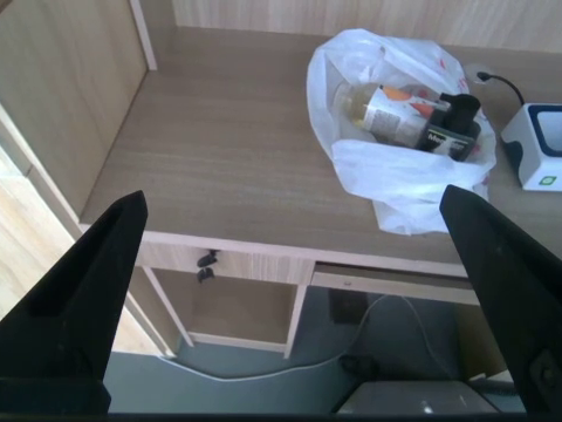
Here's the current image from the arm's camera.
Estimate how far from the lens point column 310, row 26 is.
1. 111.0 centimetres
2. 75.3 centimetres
2

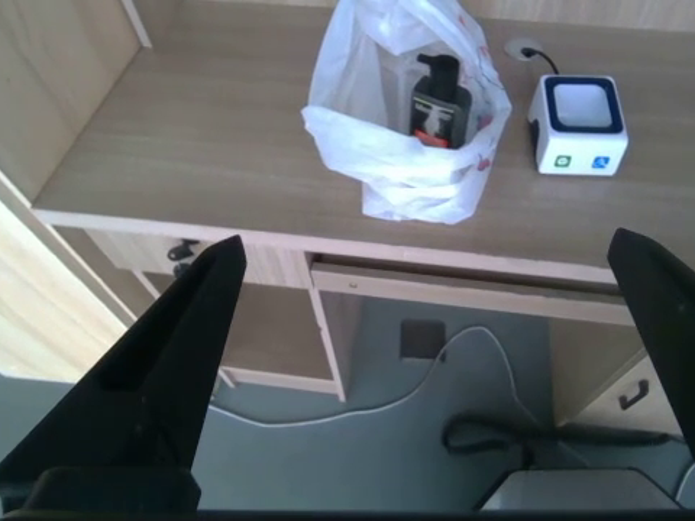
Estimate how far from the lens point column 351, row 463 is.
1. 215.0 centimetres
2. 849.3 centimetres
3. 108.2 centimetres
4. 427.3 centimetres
3

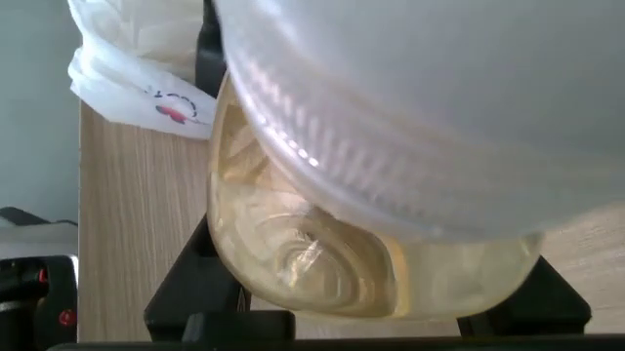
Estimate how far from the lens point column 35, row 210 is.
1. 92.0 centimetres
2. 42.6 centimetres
1

